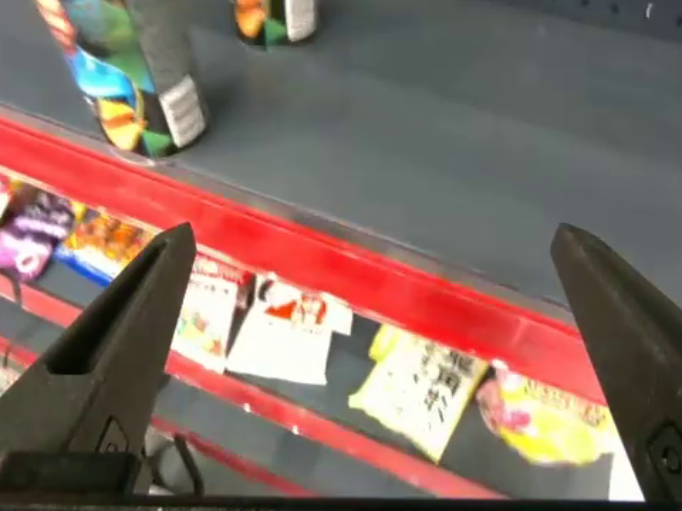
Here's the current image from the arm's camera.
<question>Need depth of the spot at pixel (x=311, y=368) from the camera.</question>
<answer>Its depth is about 63.6 cm.</answer>
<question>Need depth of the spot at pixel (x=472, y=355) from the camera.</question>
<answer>Its depth is about 25.9 cm.</answer>
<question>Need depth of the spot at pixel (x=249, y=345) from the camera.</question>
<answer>Its depth is about 65.1 cm.</answer>
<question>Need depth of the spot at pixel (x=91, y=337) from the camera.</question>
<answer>Its depth is about 8.6 cm.</answer>
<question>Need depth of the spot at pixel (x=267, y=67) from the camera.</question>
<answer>Its depth is about 34.2 cm.</answer>
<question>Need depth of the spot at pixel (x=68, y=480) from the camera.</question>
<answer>Its depth is about 6.1 cm.</answer>
